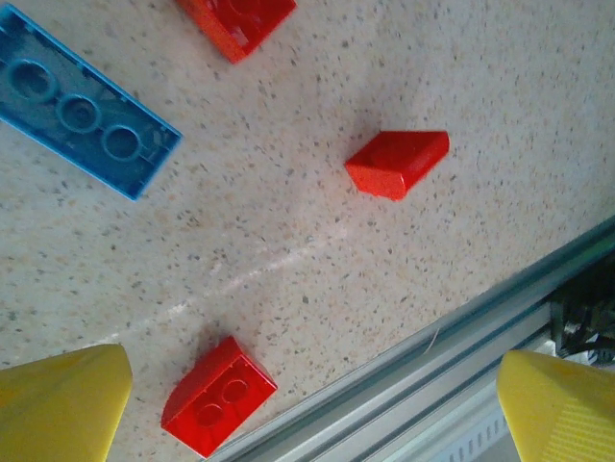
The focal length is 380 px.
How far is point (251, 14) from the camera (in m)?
0.145
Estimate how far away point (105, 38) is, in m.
0.144
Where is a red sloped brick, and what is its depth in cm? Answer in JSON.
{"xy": [396, 162], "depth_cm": 17.5}
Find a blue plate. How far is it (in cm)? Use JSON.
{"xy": [82, 111], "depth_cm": 13.0}
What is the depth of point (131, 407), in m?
0.182
